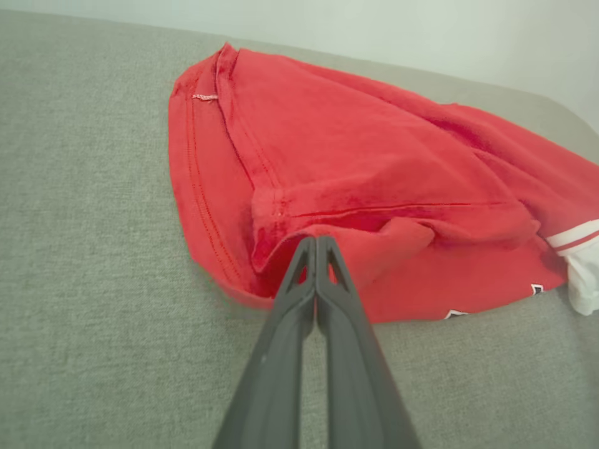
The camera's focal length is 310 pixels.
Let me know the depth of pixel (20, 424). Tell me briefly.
Maybe 4.8 inches.

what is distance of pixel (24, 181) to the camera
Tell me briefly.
Somewhere near 7.0 inches.

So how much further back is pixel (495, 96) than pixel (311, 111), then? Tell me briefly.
by 8.4 inches

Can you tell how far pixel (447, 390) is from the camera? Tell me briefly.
Estimated at 6.9 inches.

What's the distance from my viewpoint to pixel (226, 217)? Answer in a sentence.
The depth is 7.5 inches.

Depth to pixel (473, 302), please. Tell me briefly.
Maybe 8.1 inches.

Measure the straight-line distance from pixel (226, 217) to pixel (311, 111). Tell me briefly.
Around 4.2 inches, point to point.

